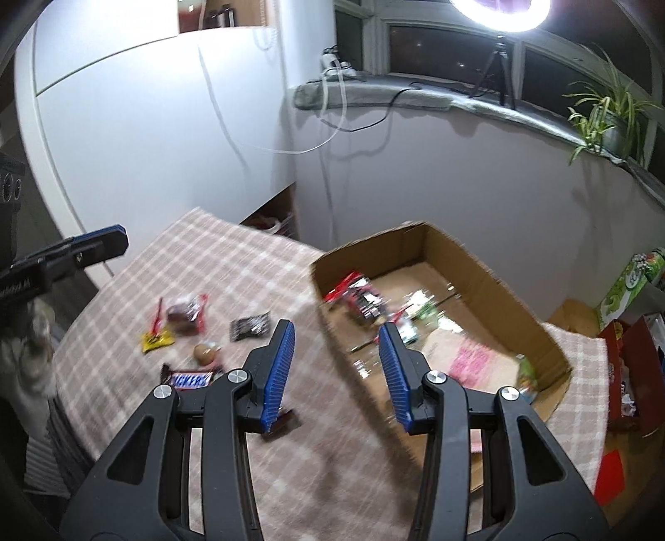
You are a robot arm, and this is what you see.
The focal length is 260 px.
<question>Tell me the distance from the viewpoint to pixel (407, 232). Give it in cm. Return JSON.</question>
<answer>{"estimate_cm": 30.3}</answer>
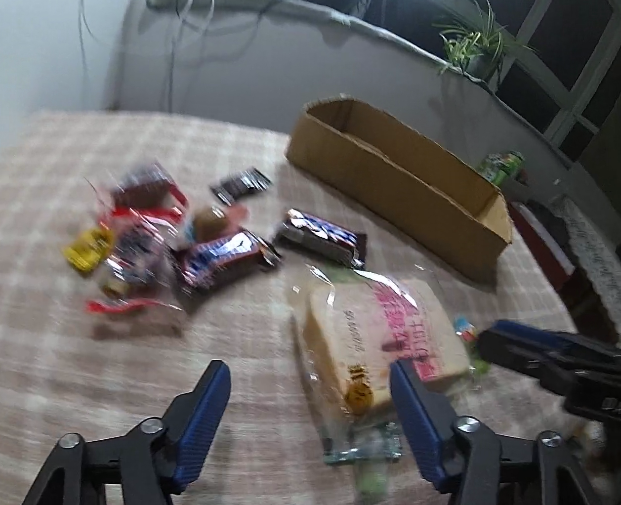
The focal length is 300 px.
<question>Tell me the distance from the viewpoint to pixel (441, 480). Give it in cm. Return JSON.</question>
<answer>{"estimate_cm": 5.5}</answer>
